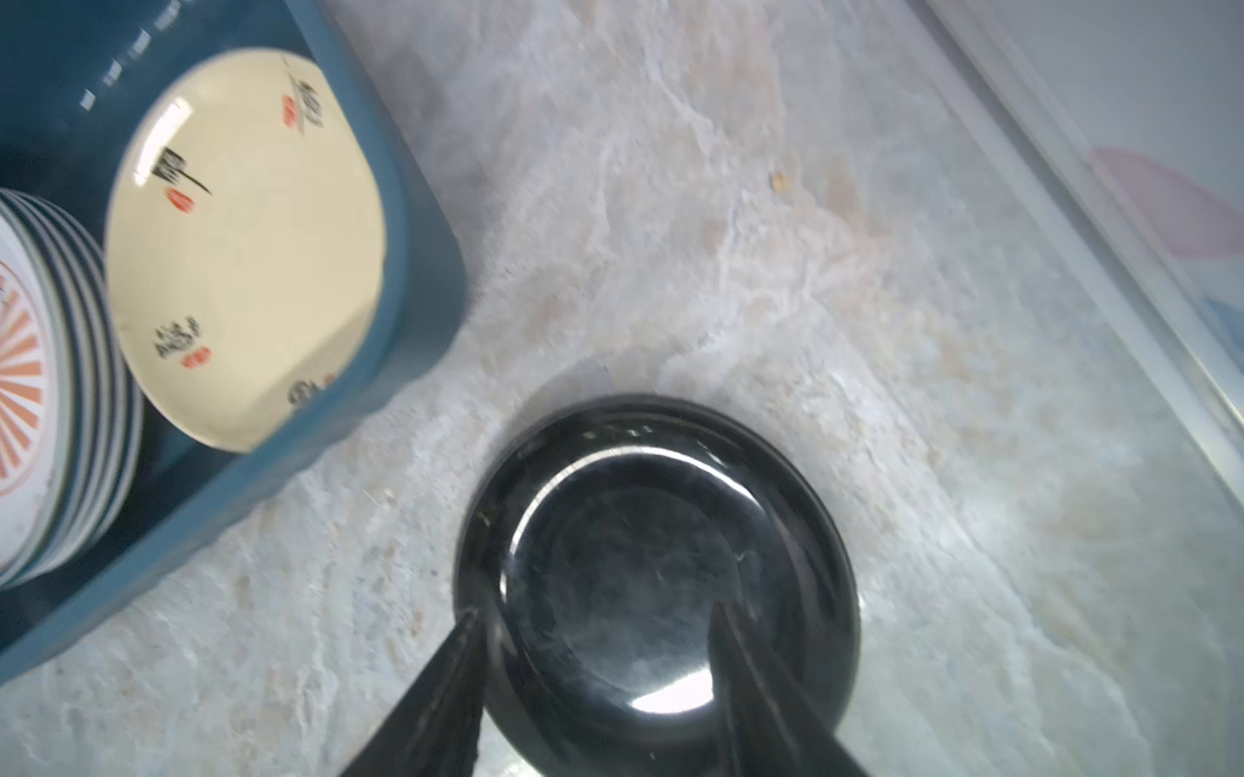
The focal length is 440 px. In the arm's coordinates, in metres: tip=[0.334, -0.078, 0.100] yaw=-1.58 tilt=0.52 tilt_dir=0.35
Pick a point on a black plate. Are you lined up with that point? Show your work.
Black plate: at (646, 572)
Spot straight below the gripper: (639, 525)
Error right in the image ≈ 0.002 m
Error up in the image ≈ -0.018 m
Image right, in the arm's axes = (cos(yaw), sin(yaw)) = (cos(-1.58), sin(-1.58)) = (-0.009, -1.000)
Image up, in the arm's axes = (-sin(yaw), cos(yaw)) = (1.000, -0.009)
Move = error right × image right + error up × image up = 0.002 × (-0.009, -1.000) + (-0.018) × (1.000, -0.009) = (-0.018, -0.002) m
New position = tip + move = (0.334, -0.078) + (-0.018, -0.002) = (0.316, -0.080) m
Distance to move = √((-0.018)² + (-0.002)²) = 0.018 m
Lined up (within 0.02 m)? 0.018 < 0.02, so yes
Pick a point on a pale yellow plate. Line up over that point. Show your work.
Pale yellow plate: at (241, 248)
Spot straight below the gripper: (639, 525)
Error right in the image ≈ -0.183 m
Error up in the image ≈ 0.112 m
Image right, in the arm's axes = (cos(yaw), sin(yaw)) = (cos(-1.58), sin(-1.58)) = (-0.009, -1.000)
Image up, in the arm's axes = (-sin(yaw), cos(yaw)) = (1.000, -0.009)
Move = error right × image right + error up × image up = -0.183 × (-0.009, -1.000) + 0.112 × (1.000, -0.009) = (0.114, 0.182) m
New position = tip + move = (0.334, -0.078) + (0.114, 0.182) = (0.448, 0.104) m
Distance to move = √(0.114² + 0.182²) = 0.215 m
Lined up already (within 0.02 m)? 0.215 ≥ 0.02, so no
